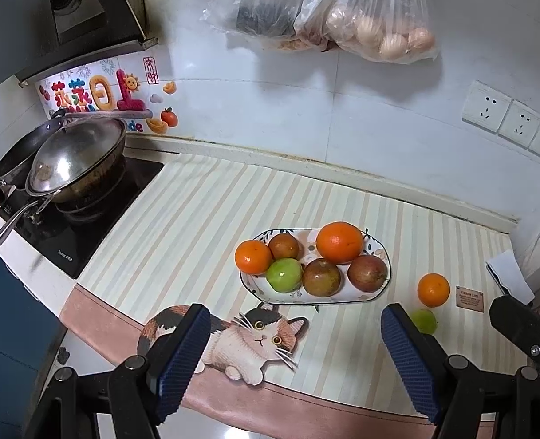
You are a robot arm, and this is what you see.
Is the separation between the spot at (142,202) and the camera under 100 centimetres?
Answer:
yes
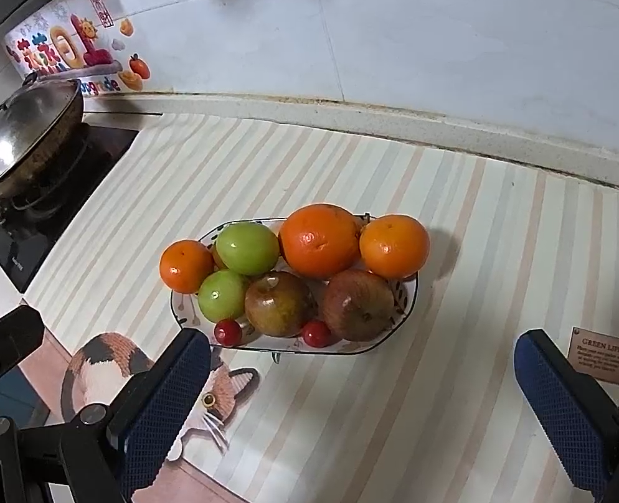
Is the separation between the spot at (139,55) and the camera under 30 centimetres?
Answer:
no
